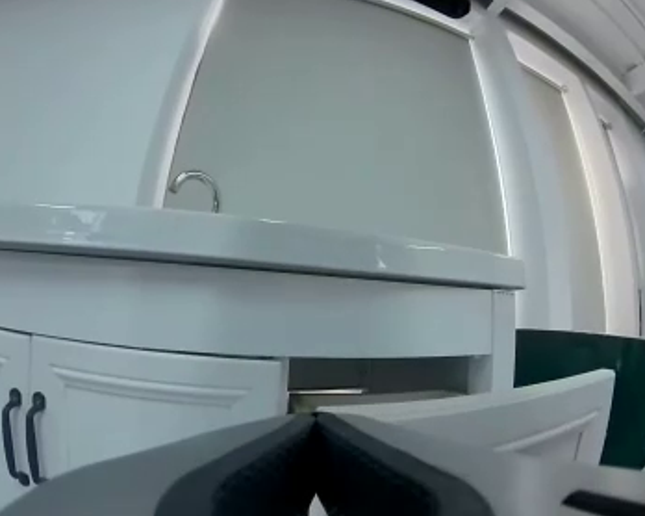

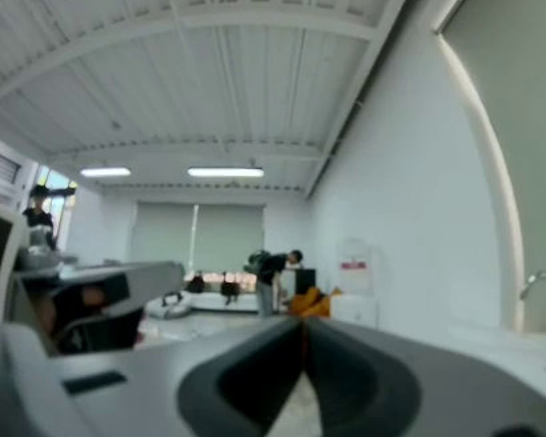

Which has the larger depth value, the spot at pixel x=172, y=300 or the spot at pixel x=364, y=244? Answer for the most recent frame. spot at pixel x=172, y=300
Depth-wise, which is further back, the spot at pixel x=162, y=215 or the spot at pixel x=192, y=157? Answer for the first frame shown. spot at pixel x=192, y=157
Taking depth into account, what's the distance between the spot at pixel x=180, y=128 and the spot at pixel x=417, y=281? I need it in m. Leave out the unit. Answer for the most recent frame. 3.116
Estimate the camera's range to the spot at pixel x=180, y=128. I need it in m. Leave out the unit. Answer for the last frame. 2.571
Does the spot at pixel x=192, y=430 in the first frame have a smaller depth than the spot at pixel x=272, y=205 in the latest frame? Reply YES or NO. YES
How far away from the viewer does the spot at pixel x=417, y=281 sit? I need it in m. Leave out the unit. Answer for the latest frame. 0.926
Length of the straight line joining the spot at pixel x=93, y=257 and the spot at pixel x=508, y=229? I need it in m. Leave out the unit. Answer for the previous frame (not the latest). 1.487
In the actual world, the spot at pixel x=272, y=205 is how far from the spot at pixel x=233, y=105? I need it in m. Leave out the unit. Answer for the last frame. 2.597
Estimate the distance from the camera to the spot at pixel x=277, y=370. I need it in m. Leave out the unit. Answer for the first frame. 0.278
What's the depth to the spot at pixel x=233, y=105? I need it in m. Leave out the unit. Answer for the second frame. 2.149
